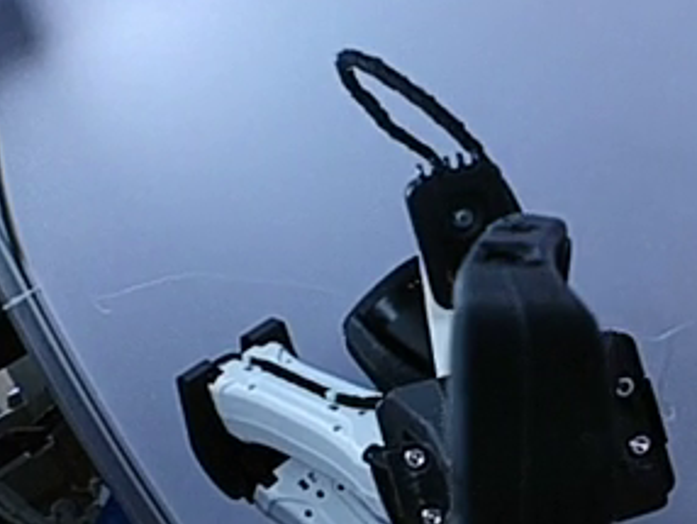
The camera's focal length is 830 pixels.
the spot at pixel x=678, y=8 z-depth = 27.8 inches
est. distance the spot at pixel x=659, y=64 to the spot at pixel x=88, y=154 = 21.2 inches
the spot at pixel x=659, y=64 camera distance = 28.2 inches
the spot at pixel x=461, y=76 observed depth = 28.5 inches
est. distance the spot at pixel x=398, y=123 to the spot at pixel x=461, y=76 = 2.8 inches
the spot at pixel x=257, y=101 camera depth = 28.9 inches
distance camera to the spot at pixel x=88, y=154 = 29.4 inches
